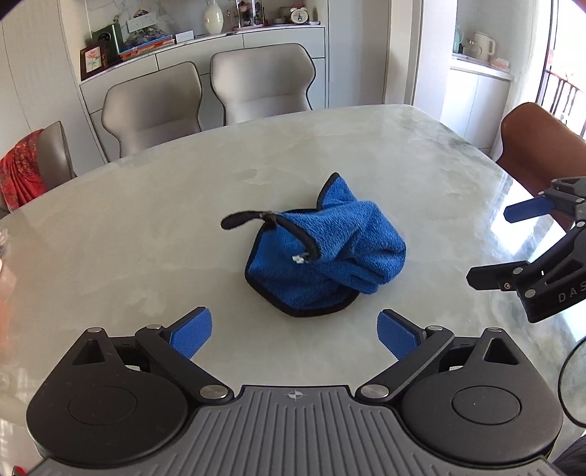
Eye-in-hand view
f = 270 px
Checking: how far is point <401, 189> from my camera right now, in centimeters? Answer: 42.6
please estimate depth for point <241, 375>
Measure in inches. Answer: 9.6
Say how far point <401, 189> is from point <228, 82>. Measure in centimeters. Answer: 92.5
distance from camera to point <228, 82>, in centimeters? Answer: 96.6
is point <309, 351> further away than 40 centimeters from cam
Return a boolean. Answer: false
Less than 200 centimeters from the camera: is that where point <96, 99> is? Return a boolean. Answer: true
